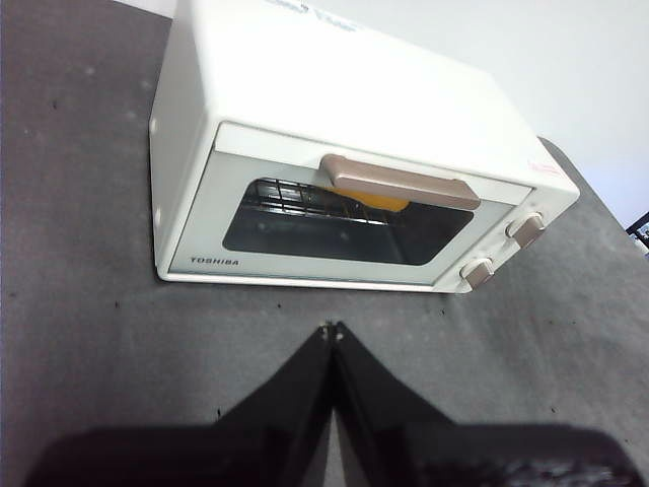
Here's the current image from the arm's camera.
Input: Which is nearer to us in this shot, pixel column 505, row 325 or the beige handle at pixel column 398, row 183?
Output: The beige handle at pixel column 398, row 183
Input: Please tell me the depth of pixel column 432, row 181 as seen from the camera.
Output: Approx. 13.8 inches
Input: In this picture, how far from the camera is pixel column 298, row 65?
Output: Approx. 13.7 inches
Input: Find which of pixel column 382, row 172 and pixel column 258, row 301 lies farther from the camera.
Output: Pixel column 258, row 301
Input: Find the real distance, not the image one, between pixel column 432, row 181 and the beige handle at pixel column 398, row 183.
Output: Approx. 1.6 inches
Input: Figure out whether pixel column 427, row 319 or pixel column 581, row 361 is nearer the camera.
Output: Pixel column 427, row 319
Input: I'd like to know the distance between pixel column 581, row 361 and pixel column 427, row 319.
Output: Approx. 9.8 inches
